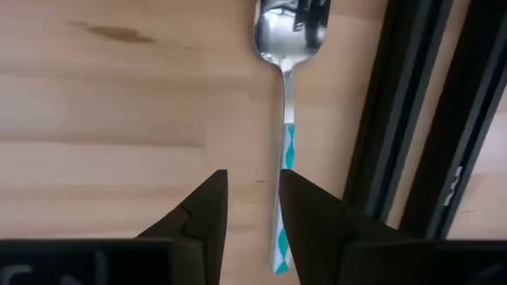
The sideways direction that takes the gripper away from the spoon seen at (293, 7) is left.
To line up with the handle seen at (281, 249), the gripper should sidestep right.
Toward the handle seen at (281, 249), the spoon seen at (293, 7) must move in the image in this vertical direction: down.
